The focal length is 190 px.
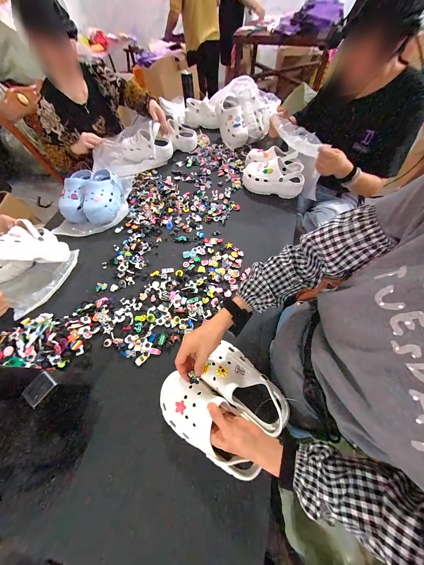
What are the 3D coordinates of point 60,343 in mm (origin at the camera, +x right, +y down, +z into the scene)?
(-421, 168, 518)

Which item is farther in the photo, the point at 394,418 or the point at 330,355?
the point at 330,355

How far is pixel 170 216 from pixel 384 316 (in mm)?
733

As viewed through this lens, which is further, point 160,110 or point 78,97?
point 78,97

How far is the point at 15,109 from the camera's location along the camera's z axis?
102.2cm

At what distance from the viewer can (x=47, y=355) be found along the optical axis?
19.84 inches

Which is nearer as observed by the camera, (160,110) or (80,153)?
(160,110)

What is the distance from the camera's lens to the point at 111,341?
1.751ft

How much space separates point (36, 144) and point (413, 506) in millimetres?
1782

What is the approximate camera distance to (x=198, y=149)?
960 millimetres

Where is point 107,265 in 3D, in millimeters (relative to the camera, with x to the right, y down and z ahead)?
(-367, -59, 656)

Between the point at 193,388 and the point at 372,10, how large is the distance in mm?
1110

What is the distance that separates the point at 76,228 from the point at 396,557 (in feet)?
3.408

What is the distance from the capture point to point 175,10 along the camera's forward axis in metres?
1.583

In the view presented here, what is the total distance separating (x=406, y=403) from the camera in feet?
0.590

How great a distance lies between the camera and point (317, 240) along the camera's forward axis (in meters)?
0.284

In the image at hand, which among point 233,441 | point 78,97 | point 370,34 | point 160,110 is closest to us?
point 233,441

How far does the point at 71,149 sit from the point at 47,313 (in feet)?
2.760

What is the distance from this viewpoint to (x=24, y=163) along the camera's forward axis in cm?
177.3

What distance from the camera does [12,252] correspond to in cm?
52.6

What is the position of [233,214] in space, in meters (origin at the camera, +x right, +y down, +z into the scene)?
(0.088, -0.276, 0.759)

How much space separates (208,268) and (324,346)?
0.418m

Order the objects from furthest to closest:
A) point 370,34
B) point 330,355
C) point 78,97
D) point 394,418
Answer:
point 78,97
point 370,34
point 330,355
point 394,418
